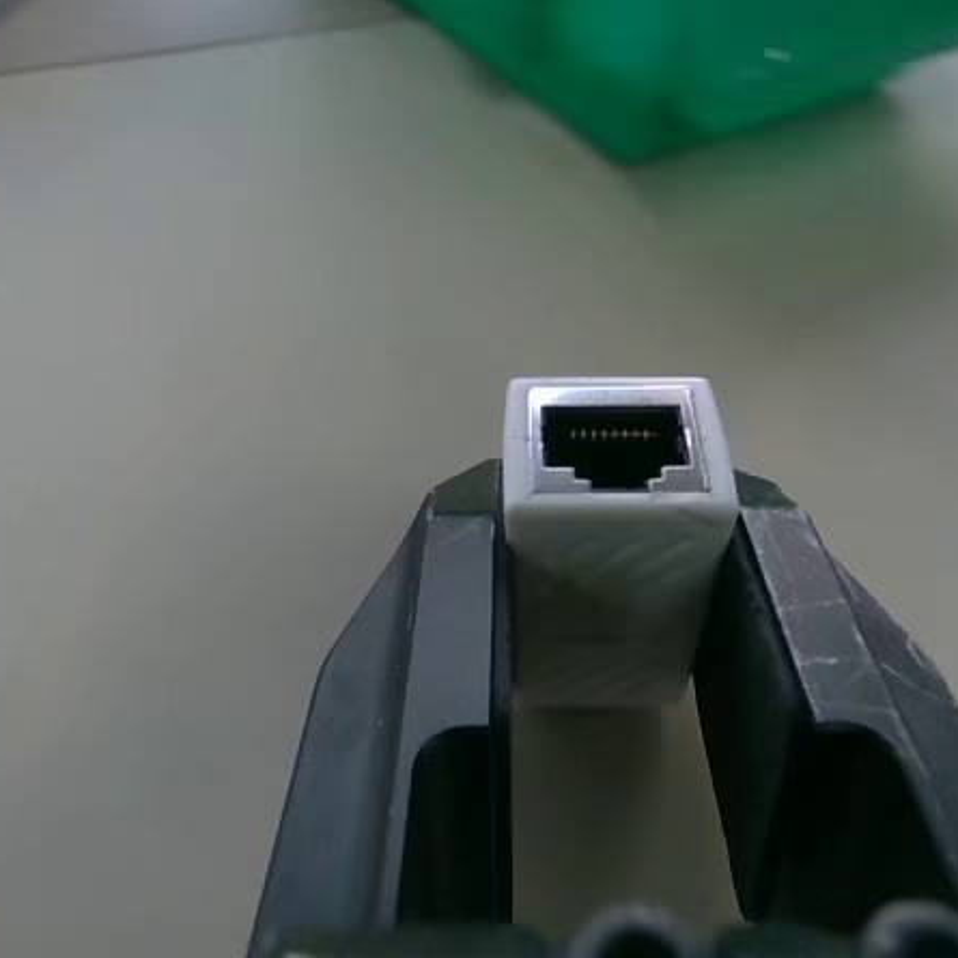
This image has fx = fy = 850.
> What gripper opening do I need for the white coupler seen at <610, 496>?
about 19 mm
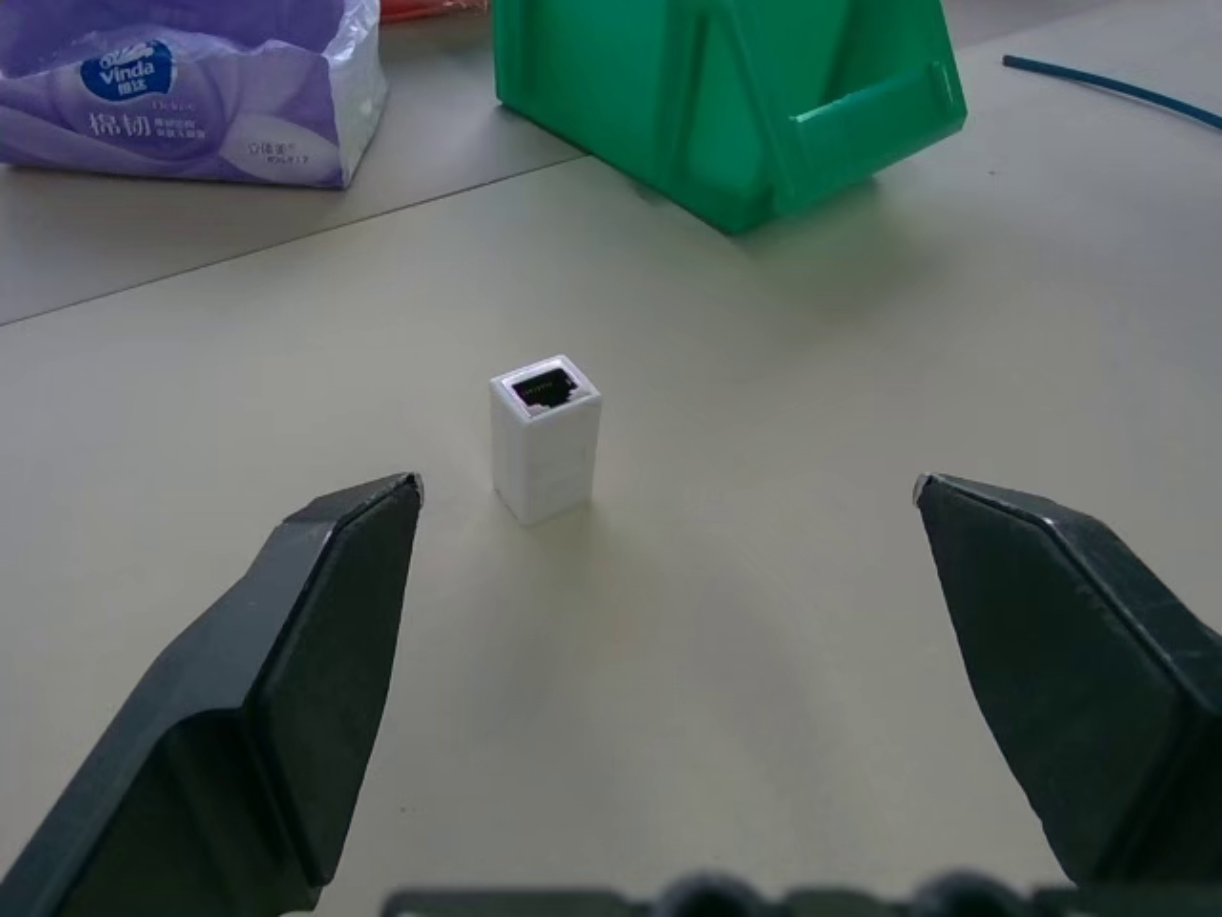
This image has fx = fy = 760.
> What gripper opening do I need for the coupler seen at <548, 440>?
about 25 mm
